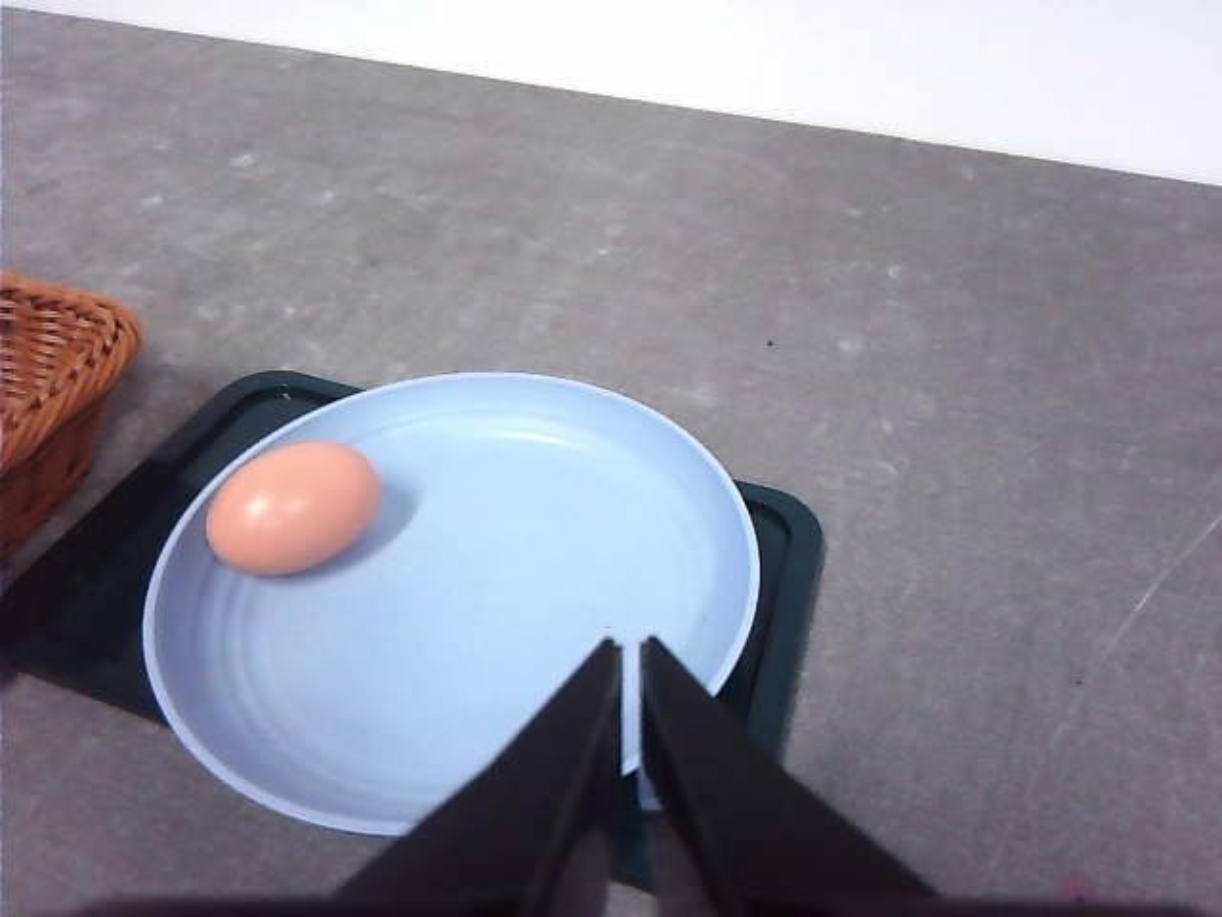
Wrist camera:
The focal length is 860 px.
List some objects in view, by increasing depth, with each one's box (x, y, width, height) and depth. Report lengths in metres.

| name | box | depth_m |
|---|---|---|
| orange egg | [206, 441, 174, 134] | 0.287 |
| black tray | [0, 371, 823, 515] | 0.300 |
| light blue plate | [143, 374, 615, 461] | 0.332 |
| brown wicker basket | [0, 271, 141, 287] | 0.354 |

